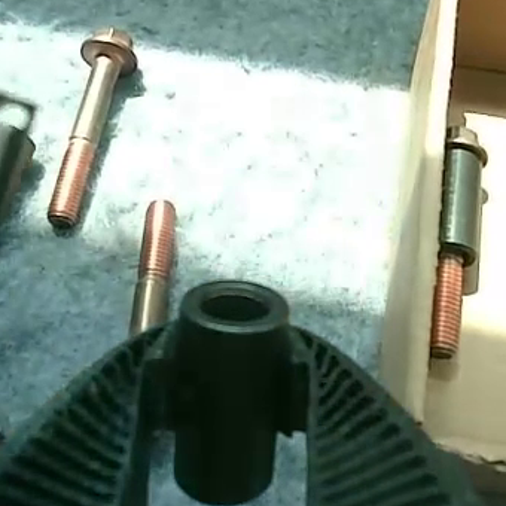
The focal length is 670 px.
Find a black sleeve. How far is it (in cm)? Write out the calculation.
Position in the image: (229, 410)
Edges: (232, 281), (237, 503)
Size in the image = √((237 − 232)² + (503 − 281)²) = 222 px
Actual size ≈ 3.9 cm
Distance from the camera = focal length × actual size / size in the image = 670 × 3.9 / 222 = 11.8 cm
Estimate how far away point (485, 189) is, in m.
0.223
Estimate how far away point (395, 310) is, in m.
0.175
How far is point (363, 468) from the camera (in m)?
0.089
